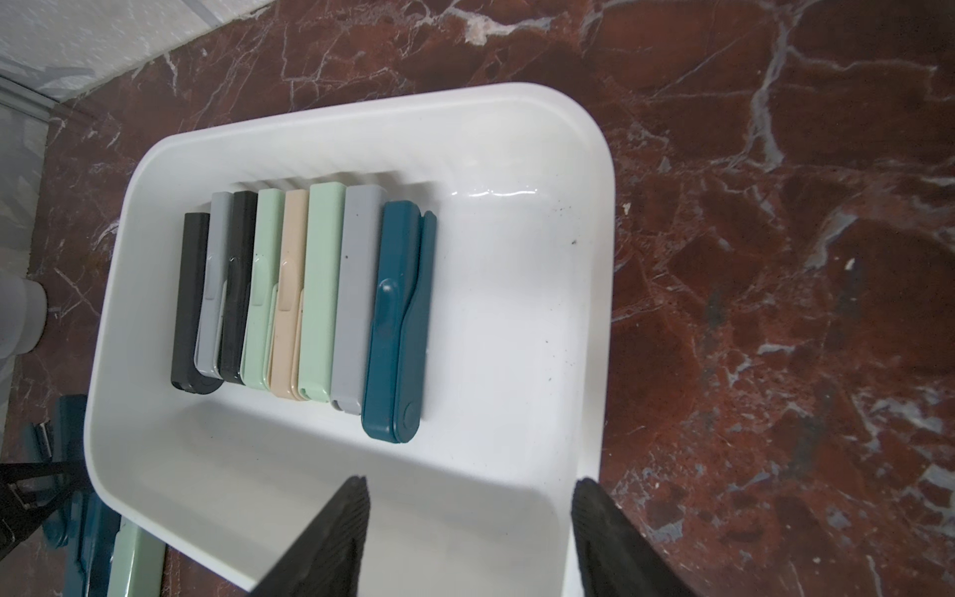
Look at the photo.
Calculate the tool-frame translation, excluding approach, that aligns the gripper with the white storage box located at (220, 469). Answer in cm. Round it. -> 20 centimeters left and 15 centimeters down.
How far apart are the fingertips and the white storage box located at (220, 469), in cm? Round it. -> 28 centimeters.
